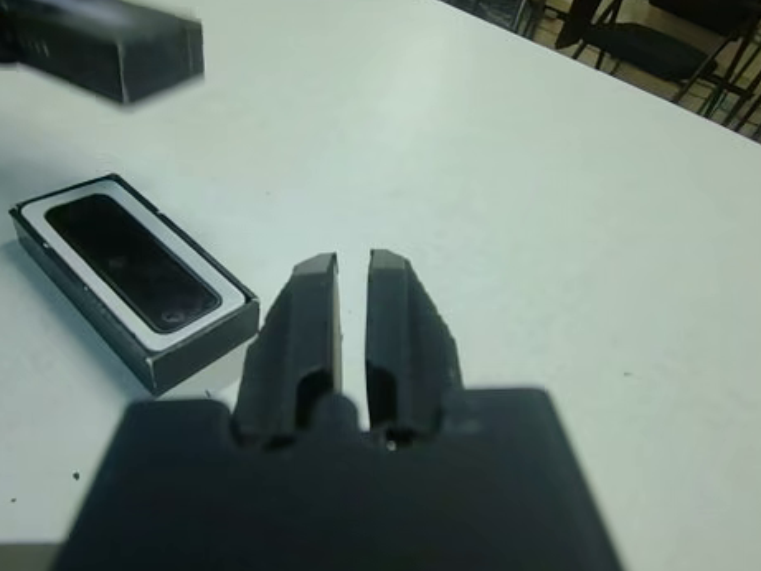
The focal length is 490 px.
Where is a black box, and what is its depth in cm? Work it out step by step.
Pixel: (147, 287)
Opposite edges: (84, 314), (181, 229)
Apparent span = √((181 − 84)² + (314 − 229)²) = 129 px
Physical span ≈ 5.2 cm
Distance = focal length × physical span / apparent span = 490 × 5.2 / 129 = 19.8 cm
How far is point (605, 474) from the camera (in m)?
0.194
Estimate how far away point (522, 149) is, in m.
0.387
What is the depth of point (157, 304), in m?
0.186
